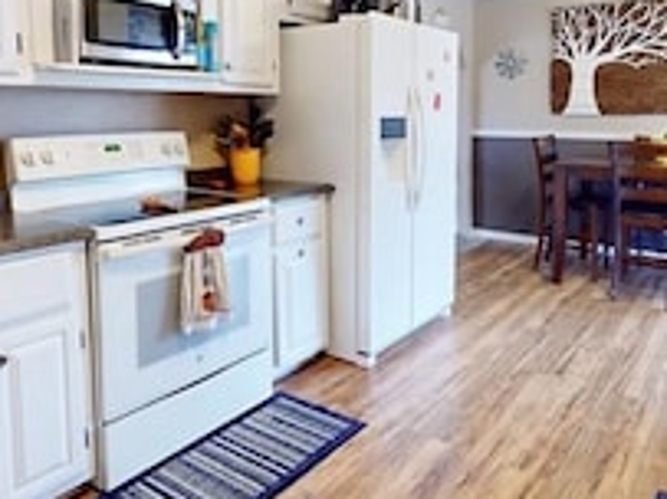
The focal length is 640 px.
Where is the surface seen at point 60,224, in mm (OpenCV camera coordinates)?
(-819, -111, 2079)

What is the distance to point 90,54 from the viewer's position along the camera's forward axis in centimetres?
210

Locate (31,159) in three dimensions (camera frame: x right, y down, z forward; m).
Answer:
(-1.02, -0.35, 2.30)

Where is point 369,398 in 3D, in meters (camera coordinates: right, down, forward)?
(0.18, 0.57, 2.77)

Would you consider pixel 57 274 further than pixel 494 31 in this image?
No

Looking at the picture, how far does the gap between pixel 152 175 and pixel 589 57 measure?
3.43m

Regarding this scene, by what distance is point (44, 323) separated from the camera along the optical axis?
1951mm

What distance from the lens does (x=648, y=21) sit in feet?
13.9

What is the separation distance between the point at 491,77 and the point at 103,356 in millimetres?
4066

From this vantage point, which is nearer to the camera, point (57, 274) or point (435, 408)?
point (57, 274)

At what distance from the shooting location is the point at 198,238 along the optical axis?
2254 millimetres

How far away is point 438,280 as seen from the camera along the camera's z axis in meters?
3.46

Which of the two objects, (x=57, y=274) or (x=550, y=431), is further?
(x=550, y=431)

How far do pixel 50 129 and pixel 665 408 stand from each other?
8.53 ft

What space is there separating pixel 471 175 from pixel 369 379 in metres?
2.90

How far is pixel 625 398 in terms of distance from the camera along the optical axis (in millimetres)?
2659

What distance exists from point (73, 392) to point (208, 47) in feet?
4.39

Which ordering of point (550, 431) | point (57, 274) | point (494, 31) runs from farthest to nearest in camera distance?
point (494, 31) → point (550, 431) → point (57, 274)

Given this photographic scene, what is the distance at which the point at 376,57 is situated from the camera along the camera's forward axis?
2.70 m

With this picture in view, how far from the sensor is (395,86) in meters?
2.86

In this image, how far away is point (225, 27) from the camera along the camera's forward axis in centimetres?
260

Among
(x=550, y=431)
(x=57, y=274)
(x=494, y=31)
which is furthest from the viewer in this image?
(x=494, y=31)

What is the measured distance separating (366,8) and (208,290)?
166 centimetres
